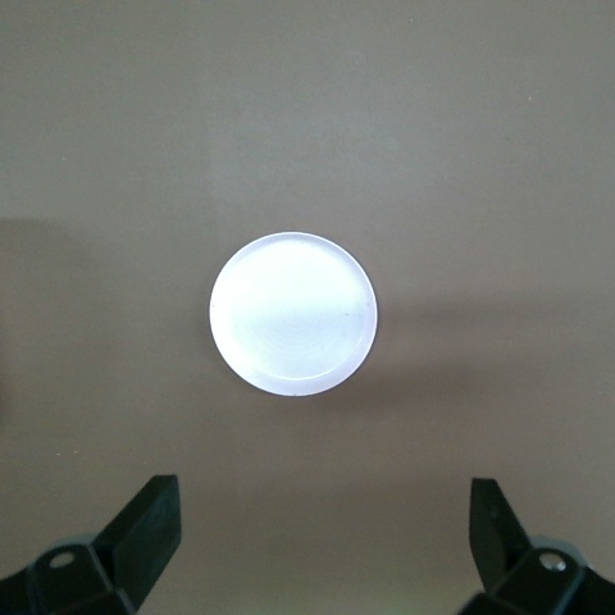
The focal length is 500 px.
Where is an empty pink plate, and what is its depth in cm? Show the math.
Location: (295, 314)
Edges: (234, 254), (353, 373)
Span in the image = sqrt((353 - 234)^2 + (373 - 254)^2) = 168 px
True span ≈ 18.5 cm
Depth = focal length * true span / span in the image = 500 * 18.5 / 168 = 55.1 cm
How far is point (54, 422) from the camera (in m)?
0.585
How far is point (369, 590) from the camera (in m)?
0.626
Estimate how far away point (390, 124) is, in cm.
53.1
